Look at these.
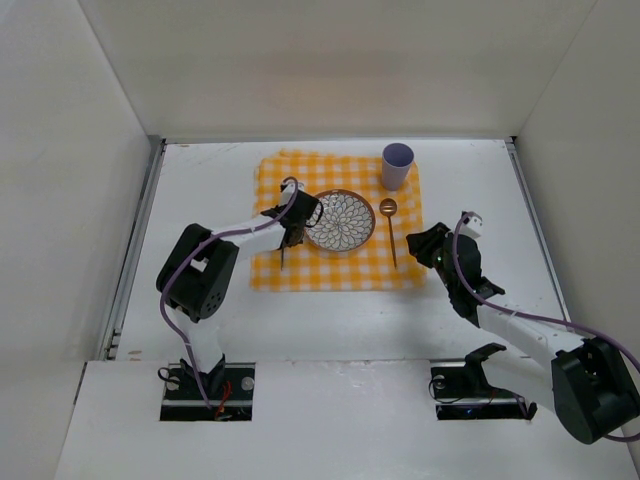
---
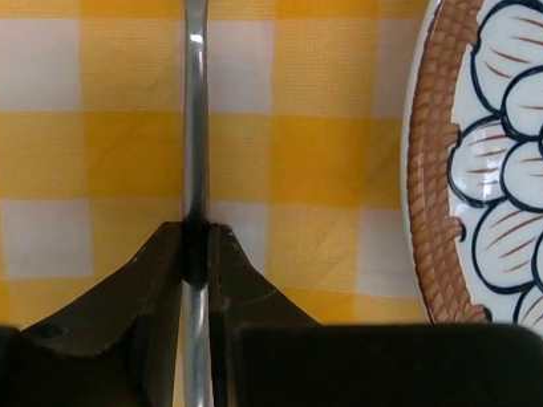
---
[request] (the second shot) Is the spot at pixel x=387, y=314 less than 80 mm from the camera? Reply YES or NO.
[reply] NO
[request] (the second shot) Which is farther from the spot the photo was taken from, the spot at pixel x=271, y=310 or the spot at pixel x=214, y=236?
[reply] the spot at pixel x=214, y=236
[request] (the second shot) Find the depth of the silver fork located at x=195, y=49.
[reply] 133 mm
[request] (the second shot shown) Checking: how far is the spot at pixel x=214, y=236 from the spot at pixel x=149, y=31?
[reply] 57 mm
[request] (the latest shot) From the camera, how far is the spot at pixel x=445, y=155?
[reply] 117 mm
